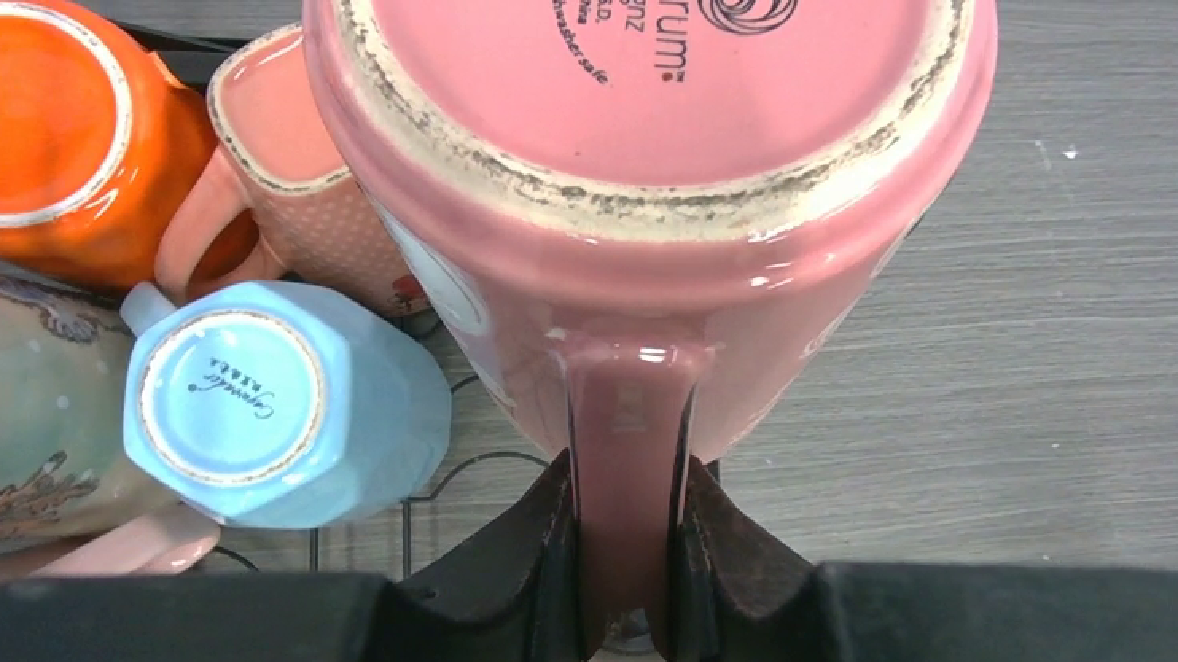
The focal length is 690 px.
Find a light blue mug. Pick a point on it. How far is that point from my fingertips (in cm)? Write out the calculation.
Where the fingertips would meet: pixel (626, 469), depth ≈ 14.9 cm
Light blue mug: pixel (288, 397), depth ≈ 18.2 cm
Forward = object depth - fingertip depth = 18.2 - 14.9 = 3.3 cm
Right of the fingertips ≈ -9.1 cm
Down from the fingertips ≈ -1.5 cm
Total distance = sqrt(forward^2 + right^2 + down^2) = sqrt(3.3^2 + (-9.1)^2 + (-1.5)^2) = 9.8 cm
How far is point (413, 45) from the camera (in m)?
0.072
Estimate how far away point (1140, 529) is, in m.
0.356
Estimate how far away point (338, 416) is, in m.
0.184
